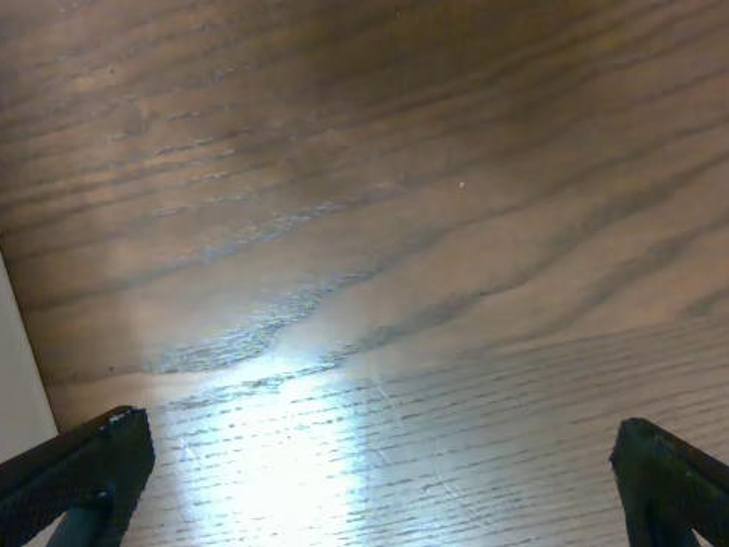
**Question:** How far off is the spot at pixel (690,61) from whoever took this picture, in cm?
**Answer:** about 15.1 centimeters

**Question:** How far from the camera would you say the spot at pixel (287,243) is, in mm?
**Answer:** about 169 millimeters

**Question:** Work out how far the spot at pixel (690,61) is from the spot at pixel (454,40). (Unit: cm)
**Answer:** about 7.5 centimeters

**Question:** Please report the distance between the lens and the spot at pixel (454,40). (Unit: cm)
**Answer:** about 15.3 centimeters

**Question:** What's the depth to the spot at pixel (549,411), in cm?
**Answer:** about 17.7 centimeters

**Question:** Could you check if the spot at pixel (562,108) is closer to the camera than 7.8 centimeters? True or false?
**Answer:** false

